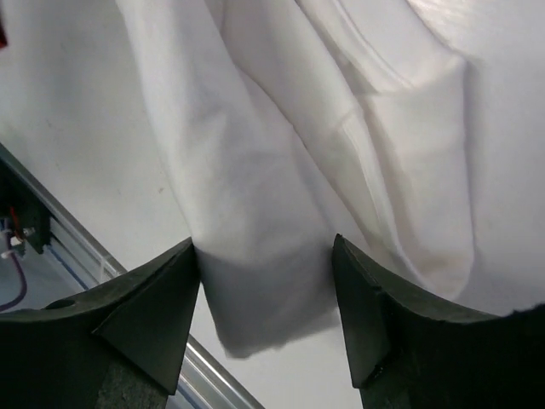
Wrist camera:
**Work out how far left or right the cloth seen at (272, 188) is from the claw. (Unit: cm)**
0.3 centimetres to the right

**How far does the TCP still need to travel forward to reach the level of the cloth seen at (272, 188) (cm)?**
About 0.8 centimetres

